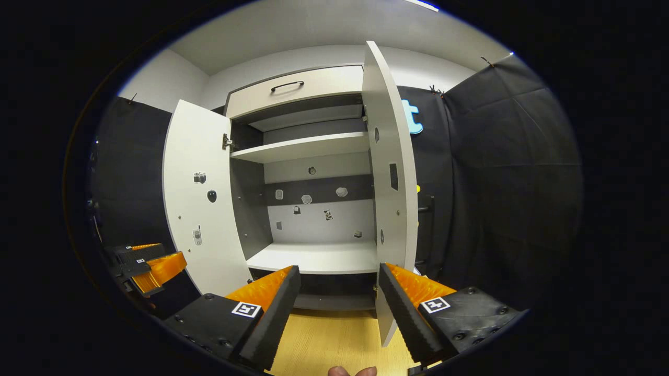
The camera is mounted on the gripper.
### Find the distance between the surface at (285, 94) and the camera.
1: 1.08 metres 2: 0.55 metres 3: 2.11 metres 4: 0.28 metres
4: 0.28 metres

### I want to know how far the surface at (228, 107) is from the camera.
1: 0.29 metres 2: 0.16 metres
1: 0.29 metres

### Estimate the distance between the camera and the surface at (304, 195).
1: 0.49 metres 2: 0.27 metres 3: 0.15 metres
1: 0.49 metres

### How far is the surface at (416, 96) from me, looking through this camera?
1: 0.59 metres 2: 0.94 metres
1: 0.59 metres

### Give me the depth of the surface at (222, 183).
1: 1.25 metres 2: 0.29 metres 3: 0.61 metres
2: 0.29 metres

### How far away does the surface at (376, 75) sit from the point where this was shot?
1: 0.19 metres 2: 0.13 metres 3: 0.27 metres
2: 0.13 metres

